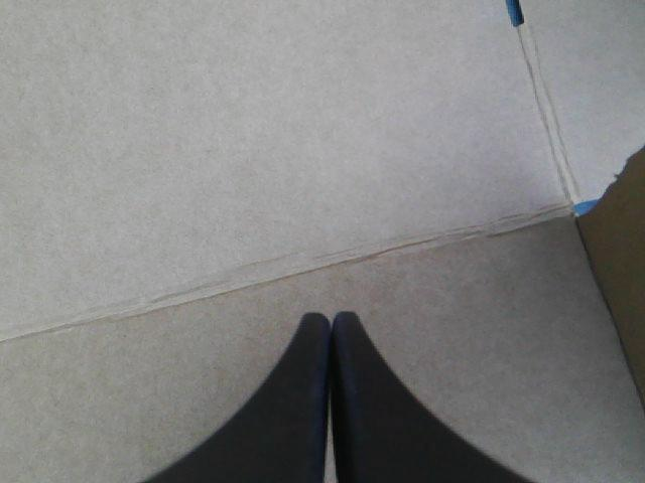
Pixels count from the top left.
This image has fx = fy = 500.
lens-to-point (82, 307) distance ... 7.7in
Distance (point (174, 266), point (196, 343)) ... 1.2in
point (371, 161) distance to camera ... 6.7in
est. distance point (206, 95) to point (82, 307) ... 3.8in
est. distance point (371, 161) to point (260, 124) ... 1.7in
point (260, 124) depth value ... 7.1in
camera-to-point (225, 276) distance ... 7.2in
